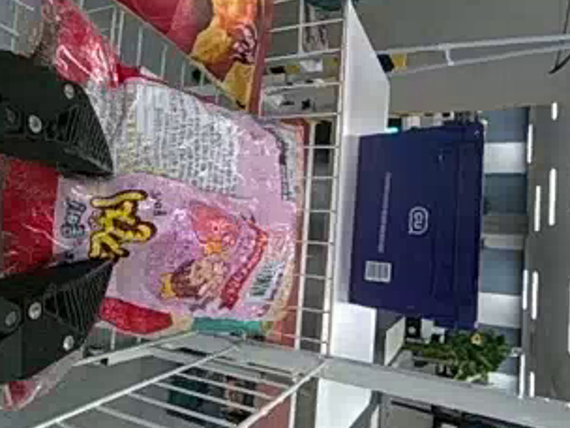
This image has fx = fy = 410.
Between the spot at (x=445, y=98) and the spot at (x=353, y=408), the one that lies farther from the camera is the spot at (x=445, y=98).
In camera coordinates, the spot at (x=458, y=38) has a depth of 196cm.
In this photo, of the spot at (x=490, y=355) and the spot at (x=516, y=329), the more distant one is the spot at (x=516, y=329).
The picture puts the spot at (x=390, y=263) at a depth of 115cm.
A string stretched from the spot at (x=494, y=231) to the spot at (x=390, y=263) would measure 854cm.
